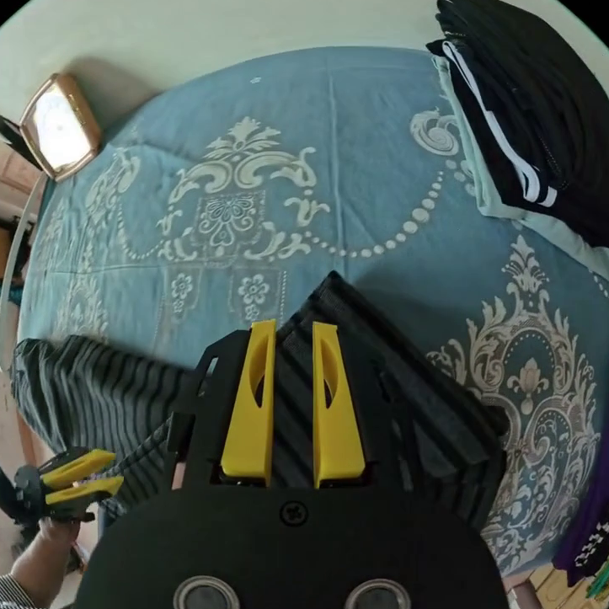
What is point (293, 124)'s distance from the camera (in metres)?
0.344

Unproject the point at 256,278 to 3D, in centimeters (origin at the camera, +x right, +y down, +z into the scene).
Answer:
(-6.3, -3.5, 30.8)

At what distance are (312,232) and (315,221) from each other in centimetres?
1.5

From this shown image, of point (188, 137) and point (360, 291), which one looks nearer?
point (360, 291)

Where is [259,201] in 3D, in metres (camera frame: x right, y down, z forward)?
(-0.064, -0.153, 0.331)

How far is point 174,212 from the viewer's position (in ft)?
1.224

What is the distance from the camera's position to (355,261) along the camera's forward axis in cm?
28.1

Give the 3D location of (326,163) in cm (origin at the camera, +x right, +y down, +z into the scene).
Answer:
(3.3, -20.6, 31.6)

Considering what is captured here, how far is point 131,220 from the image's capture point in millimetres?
408

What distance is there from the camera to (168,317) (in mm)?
334

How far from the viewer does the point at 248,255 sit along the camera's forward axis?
317mm

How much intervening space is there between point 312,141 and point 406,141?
0.142 meters

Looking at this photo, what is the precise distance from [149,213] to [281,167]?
10.92 inches

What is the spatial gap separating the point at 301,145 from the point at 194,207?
202 millimetres

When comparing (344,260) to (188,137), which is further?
(188,137)

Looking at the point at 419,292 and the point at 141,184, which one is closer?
the point at 419,292

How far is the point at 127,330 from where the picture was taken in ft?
1.175

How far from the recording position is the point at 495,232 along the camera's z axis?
0.796ft

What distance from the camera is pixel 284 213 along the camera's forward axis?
31.7cm

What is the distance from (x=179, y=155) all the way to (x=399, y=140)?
414 mm

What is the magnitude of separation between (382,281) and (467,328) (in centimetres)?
11.4
